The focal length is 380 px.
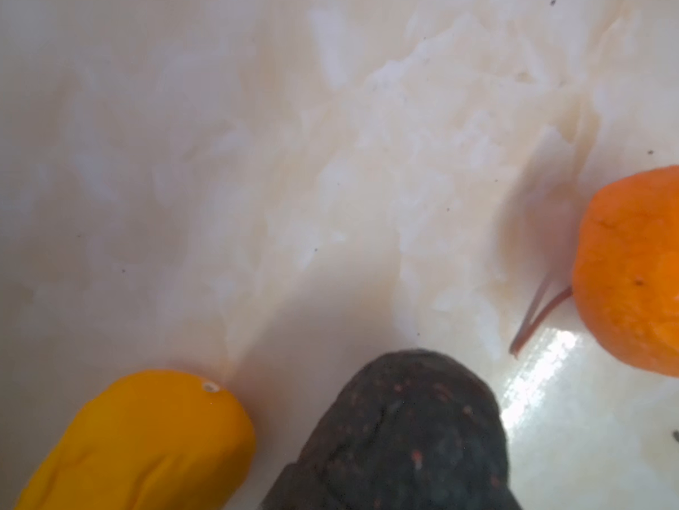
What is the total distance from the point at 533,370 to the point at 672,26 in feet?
0.355

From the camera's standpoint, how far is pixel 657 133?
4.20 inches

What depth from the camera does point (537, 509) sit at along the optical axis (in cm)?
11.2

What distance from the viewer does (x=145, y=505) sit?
88mm

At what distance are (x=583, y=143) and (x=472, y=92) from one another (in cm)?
3.8

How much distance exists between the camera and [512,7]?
0.371 feet

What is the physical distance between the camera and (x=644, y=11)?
107 millimetres

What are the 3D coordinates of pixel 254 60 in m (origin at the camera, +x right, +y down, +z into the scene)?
(-0.026, -0.056, 0.124)

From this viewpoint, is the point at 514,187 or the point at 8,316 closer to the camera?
the point at 514,187

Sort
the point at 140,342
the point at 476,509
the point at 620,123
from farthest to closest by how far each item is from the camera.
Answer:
the point at 140,342 → the point at 620,123 → the point at 476,509

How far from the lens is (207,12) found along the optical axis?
0.126m

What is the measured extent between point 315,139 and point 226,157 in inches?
1.13

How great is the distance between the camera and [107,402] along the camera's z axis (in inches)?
3.92

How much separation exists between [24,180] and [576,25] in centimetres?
17.9

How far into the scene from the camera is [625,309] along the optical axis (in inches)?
2.95

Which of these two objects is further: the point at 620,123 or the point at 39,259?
the point at 39,259

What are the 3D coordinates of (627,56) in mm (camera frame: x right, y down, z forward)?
(89, -57, 108)

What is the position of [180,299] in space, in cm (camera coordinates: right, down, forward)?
(-5.0, 1.3, 12.8)

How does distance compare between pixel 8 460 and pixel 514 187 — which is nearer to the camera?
pixel 514 187

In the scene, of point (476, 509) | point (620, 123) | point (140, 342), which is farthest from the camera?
point (140, 342)

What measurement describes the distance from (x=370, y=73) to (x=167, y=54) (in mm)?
64

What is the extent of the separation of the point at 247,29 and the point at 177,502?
12.4cm

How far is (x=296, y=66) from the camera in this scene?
4.82 inches
